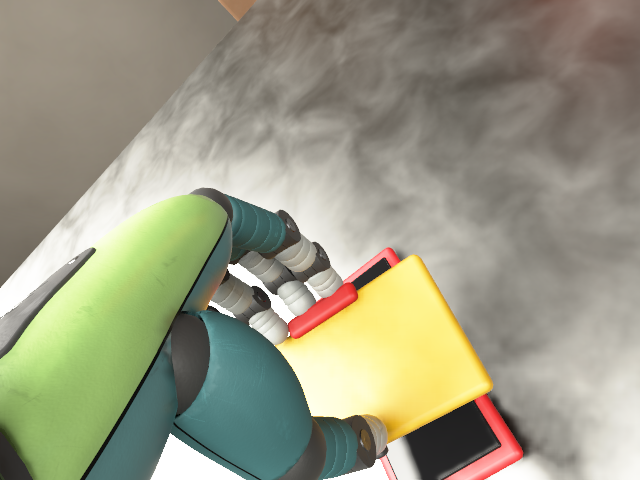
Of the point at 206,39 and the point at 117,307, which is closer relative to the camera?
the point at 117,307

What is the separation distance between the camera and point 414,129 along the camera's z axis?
0.344 meters

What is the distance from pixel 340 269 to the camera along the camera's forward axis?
1.090 ft

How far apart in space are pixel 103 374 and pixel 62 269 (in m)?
0.040

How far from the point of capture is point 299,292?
0.209 meters

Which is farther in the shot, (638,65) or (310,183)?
(310,183)

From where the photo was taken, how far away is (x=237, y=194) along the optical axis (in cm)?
44.4

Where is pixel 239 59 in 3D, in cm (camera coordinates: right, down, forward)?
(-10.1, -22.6, 55.1)

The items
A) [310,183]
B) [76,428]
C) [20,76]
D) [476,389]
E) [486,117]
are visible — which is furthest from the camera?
[20,76]

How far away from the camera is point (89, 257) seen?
0.103 metres

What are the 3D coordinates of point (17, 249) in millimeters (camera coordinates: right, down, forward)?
(-1119, 35, 1627)

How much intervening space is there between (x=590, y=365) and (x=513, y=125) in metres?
0.159

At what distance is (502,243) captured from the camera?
0.882 feet

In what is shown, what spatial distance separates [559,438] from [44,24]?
1.504 m

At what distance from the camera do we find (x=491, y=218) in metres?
0.279

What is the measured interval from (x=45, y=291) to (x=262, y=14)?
0.559 meters

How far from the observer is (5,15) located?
3.844 feet

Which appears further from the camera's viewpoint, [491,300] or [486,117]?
[486,117]

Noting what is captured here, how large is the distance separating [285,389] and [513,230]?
210 mm

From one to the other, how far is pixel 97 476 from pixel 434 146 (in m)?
0.304

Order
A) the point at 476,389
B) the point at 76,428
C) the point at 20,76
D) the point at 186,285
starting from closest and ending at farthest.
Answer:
the point at 76,428 < the point at 186,285 < the point at 476,389 < the point at 20,76

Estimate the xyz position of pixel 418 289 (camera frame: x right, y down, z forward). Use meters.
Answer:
(0.042, 0.021, 0.187)

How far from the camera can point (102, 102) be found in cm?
141.4
